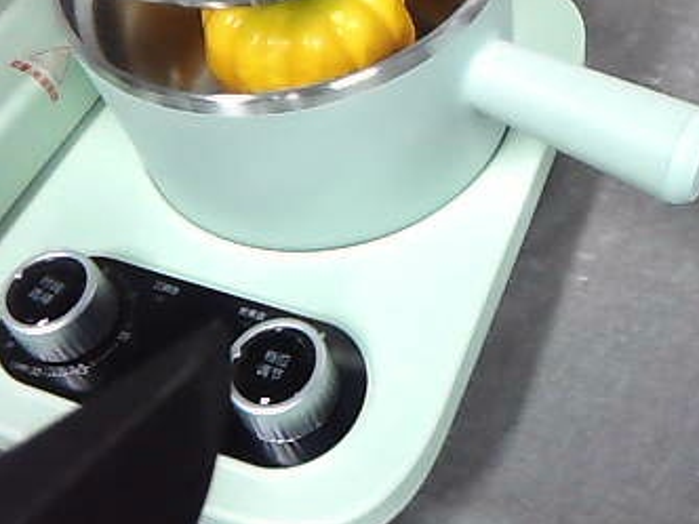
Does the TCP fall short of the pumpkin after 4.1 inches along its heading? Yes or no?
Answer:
yes
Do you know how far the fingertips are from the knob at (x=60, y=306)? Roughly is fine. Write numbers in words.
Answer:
nine inches
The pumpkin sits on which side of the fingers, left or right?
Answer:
left
